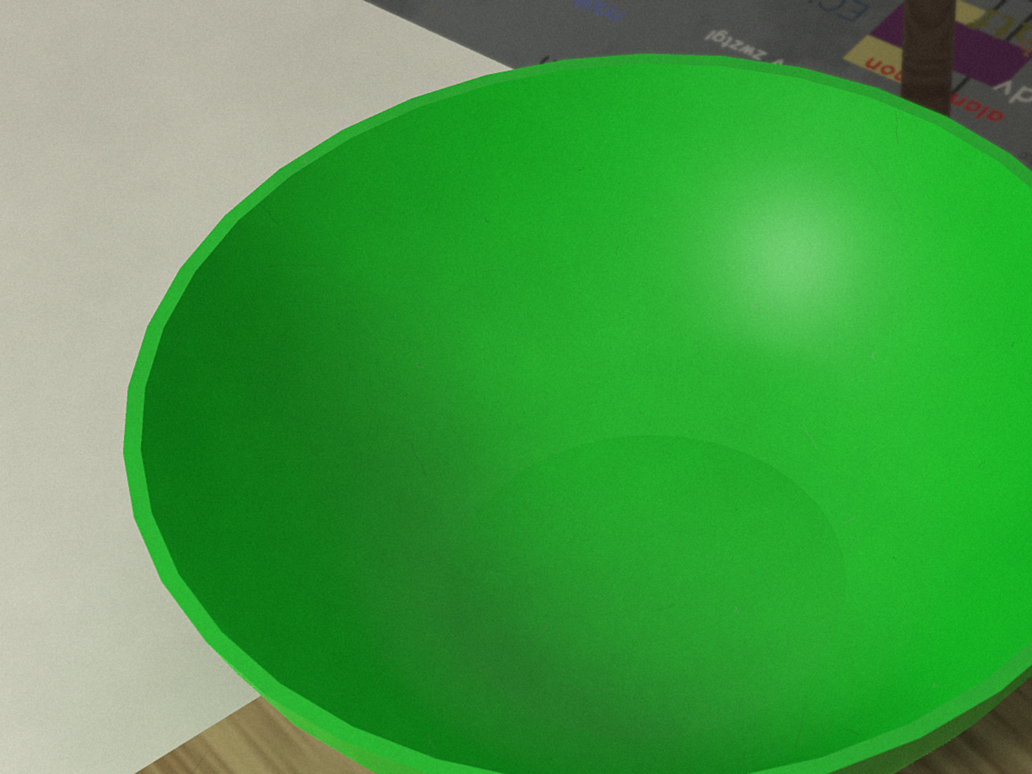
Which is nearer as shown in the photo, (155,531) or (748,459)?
(155,531)

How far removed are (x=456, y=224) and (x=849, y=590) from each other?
0.338ft

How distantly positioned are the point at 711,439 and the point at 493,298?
0.05m

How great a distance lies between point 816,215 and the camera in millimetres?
538

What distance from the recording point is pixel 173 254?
0.59m

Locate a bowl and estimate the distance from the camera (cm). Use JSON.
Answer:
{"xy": [609, 426], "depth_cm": 54.2}

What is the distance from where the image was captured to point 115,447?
0.55 metres

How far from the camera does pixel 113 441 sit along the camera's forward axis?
21.86 inches

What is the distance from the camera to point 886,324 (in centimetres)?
53.2

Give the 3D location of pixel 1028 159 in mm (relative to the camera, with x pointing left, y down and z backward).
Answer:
(-293, -130, -1627)

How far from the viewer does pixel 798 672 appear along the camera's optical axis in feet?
1.63

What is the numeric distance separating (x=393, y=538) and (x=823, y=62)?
1216mm

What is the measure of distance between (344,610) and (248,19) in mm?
190

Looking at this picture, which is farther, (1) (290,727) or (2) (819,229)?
(2) (819,229)

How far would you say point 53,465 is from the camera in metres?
0.55

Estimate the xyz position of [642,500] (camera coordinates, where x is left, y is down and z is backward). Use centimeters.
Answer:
(-2.4, 2.1, -52.9)

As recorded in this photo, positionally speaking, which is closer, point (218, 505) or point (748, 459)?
point (218, 505)

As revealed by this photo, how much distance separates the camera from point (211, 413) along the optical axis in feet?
1.65
